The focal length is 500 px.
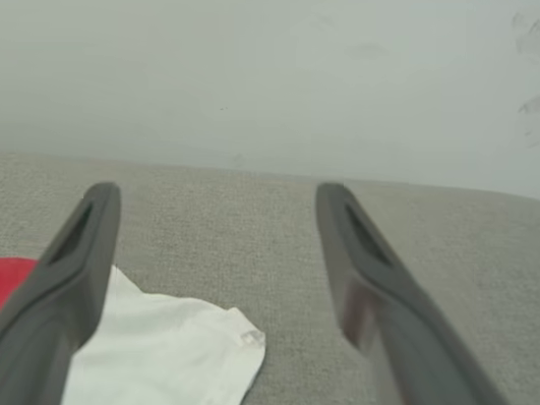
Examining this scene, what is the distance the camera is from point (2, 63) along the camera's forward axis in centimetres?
56.9

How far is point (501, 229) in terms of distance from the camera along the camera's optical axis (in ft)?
1.375

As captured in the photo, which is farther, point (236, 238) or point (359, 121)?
point (359, 121)

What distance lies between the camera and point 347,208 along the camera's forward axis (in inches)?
3.94

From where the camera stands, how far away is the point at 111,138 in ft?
2.056

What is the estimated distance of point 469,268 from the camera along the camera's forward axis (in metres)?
0.366

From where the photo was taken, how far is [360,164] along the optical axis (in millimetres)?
652

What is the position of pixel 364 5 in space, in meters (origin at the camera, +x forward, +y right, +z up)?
(0.546, 0.103, 0.216)

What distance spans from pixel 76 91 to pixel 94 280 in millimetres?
567

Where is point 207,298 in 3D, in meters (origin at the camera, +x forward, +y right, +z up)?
(0.300, -0.037, -0.057)

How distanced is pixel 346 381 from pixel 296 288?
68 millimetres

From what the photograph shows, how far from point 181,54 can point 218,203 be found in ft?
0.836

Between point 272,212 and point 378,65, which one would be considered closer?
point 272,212

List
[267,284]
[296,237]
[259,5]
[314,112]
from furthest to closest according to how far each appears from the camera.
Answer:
[314,112] > [259,5] > [296,237] > [267,284]

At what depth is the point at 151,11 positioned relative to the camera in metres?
0.542

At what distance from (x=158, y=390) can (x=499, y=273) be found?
9.79 inches

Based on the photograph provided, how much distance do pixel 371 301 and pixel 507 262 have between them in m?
0.335

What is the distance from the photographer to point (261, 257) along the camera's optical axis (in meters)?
0.339

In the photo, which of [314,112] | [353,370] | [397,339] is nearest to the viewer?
[397,339]

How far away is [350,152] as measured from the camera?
642 millimetres

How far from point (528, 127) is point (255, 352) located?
508mm

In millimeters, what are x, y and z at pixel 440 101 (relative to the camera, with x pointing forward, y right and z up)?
(607, 201, 121)

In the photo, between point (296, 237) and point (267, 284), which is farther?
point (296, 237)
